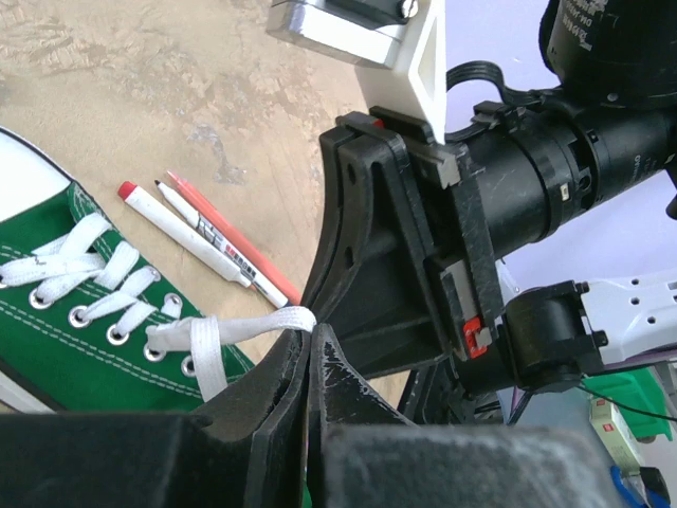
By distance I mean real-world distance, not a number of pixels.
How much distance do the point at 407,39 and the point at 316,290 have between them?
102mm

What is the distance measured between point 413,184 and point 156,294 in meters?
0.128

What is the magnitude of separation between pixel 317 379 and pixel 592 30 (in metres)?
0.144

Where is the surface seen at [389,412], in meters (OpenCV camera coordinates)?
(0.009, 0.027, 0.077)

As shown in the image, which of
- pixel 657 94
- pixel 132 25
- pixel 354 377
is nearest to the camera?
pixel 354 377

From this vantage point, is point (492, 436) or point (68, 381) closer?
point (492, 436)

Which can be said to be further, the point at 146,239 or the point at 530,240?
the point at 146,239

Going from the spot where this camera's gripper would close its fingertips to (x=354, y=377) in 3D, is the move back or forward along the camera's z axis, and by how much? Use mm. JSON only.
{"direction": "back", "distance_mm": 51}

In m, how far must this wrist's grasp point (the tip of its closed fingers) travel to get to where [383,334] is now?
0.060

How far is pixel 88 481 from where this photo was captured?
2.9cm

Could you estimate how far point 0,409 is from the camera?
7.71 inches

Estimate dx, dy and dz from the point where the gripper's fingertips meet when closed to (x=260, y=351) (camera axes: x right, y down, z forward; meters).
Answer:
(-0.045, 0.041, 0.166)

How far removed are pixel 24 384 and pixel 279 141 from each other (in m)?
0.301

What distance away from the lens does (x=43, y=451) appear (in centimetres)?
3.1

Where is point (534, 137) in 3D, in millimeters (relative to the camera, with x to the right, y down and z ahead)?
(77, -46, 179)

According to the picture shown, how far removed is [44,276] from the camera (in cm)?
18.6

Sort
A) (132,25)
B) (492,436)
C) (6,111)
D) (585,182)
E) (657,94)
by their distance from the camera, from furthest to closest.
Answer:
(132,25) > (6,111) > (585,182) > (657,94) > (492,436)

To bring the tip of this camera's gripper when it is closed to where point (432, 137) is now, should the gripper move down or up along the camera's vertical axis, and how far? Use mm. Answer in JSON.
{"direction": "up", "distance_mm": 67}

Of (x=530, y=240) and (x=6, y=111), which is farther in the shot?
(x=6, y=111)

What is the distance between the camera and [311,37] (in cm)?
13.8

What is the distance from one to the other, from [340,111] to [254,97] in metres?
0.142

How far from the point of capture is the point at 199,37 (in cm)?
40.3

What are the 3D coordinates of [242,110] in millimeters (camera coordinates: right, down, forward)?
(-86, -128, 406)

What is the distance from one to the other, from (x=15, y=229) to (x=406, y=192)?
0.544ft

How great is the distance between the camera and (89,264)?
0.198 m

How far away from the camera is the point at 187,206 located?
0.307 metres

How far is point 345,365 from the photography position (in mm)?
103
